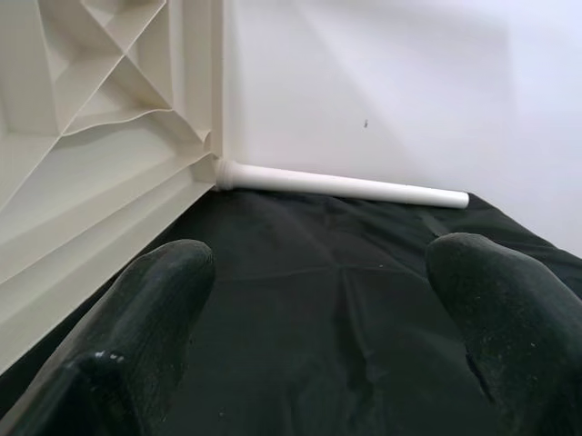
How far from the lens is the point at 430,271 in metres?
0.096

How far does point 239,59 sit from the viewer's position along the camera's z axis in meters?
0.511

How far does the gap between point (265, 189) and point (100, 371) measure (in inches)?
18.09

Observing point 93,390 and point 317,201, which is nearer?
point 93,390

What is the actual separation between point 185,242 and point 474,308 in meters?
0.068

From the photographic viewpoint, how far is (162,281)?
2.93 inches

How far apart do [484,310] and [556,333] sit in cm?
1.8

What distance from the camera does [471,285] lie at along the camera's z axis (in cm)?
8.3

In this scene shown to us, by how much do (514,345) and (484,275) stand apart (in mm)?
15

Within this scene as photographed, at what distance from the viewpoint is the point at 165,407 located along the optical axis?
0.071 metres

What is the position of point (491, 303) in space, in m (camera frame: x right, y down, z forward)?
(0.042, 0.019, 0.076)

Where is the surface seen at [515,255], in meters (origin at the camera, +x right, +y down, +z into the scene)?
(0.047, 0.009, 0.077)

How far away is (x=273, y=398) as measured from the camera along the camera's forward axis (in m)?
0.201

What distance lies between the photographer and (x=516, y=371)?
67mm

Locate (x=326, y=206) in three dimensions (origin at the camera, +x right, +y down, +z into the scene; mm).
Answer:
(49, -10, 505)

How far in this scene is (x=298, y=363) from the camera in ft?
0.747

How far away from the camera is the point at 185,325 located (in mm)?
78

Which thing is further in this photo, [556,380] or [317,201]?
[317,201]
